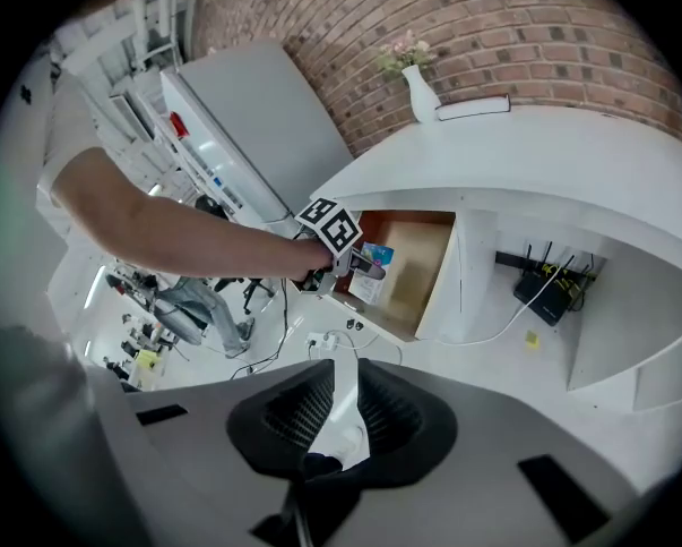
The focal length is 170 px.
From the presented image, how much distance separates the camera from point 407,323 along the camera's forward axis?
0.421 meters

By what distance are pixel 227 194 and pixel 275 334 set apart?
118.1 cm

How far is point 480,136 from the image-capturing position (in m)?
0.224

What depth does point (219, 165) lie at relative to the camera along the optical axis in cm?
70.3

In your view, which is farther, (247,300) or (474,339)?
(247,300)

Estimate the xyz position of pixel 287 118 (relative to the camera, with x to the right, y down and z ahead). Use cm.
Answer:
(-25.7, -73.7, 63.0)

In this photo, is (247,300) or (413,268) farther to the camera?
(247,300)

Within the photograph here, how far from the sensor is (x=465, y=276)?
0.374m

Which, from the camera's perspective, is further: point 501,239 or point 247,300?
point 247,300

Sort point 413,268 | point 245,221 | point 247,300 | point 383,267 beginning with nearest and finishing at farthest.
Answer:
point 383,267 < point 413,268 < point 245,221 < point 247,300

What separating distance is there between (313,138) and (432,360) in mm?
1247

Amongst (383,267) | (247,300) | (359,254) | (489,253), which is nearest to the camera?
(359,254)

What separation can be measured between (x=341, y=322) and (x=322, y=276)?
916 millimetres

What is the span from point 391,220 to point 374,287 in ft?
0.994

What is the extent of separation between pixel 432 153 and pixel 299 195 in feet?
2.182

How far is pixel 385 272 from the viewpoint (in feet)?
1.151

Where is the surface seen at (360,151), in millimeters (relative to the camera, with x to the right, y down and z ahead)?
(116, -748, 913)

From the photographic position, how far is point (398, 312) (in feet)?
1.484

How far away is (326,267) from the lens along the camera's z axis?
29.2cm

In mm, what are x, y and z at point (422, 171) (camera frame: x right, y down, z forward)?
(130, -162, 234)

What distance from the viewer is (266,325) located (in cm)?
157.1

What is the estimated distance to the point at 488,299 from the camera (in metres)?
0.719

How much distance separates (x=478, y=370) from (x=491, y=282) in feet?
1.550
